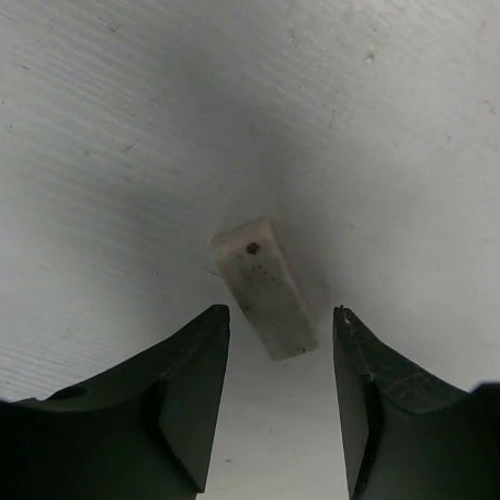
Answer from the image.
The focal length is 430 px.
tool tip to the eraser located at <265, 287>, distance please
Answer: 1.3 cm
